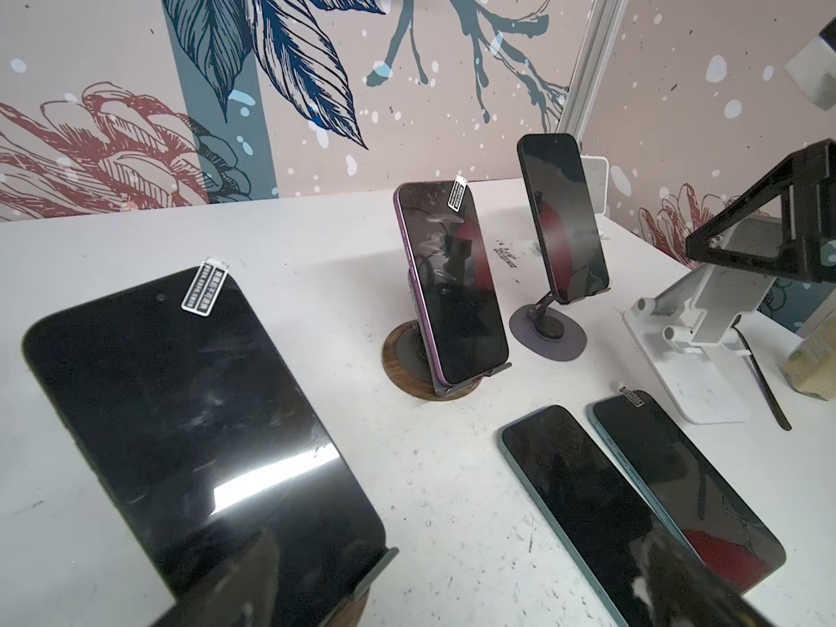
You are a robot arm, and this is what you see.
**So in this frame, is the dark phone at pixel x=690, y=495 off to the right or the left of the gripper?**
right

**Is it true that advancing the gripper 96 millimetres would make its fingertips undershoot the purple phone at pixel x=461, y=324?**
Yes.

**To reach the purple phone at pixel x=461, y=324, which way would the dark phone at pixel x=690, y=495 need to slide across the image, right or left?**
left

**On screen, must the purple phone at pixel x=461, y=324 move down or up to reach the dark phone at pixel x=690, y=495?**
down

